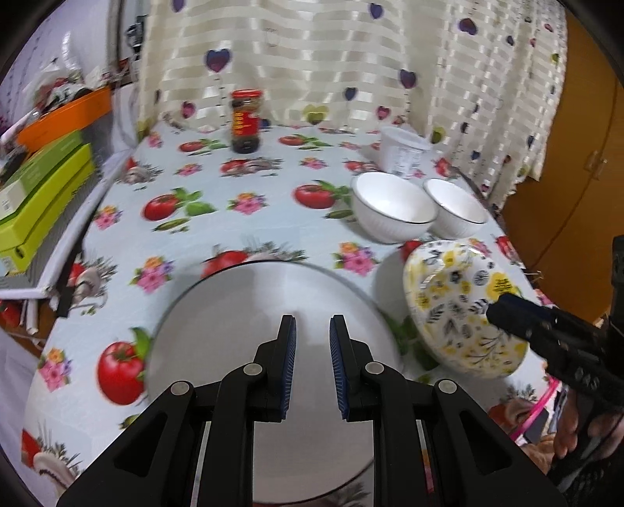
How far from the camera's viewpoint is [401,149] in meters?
0.408

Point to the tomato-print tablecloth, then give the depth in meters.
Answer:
(218, 195), 0.346 meters

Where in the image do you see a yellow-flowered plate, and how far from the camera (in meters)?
(456, 304), 0.248 meters

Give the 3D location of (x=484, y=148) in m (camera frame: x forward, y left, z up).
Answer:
(0.705, -0.709, 0.462)

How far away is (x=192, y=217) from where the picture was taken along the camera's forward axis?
0.307 metres

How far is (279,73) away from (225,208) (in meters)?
0.407

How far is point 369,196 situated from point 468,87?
62.8cm

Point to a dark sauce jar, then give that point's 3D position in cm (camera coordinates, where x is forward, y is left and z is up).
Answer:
(246, 121), at (40.3, 12.6, 27.7)

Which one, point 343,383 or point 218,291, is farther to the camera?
point 218,291

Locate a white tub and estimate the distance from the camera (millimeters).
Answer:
(404, 150), 407 millimeters

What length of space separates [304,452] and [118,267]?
291 millimetres

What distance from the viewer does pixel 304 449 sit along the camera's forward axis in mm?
113

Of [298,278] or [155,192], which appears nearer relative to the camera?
[298,278]

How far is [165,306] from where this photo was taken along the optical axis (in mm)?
214

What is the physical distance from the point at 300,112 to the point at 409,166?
33.5 centimetres

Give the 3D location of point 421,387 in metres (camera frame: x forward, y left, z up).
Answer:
(0.069, -0.039, -0.044)

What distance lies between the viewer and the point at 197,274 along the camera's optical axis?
0.809 ft

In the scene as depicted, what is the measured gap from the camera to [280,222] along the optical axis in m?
0.318

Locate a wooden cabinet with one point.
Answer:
[566,176]

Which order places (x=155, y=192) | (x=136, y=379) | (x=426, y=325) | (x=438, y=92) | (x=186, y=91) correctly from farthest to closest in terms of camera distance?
(x=438, y=92) → (x=186, y=91) → (x=155, y=192) → (x=426, y=325) → (x=136, y=379)

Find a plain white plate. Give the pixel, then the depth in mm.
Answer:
(242, 324), 170 mm

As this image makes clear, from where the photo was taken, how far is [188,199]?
1.089 ft

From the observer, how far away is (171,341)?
14.7 centimetres
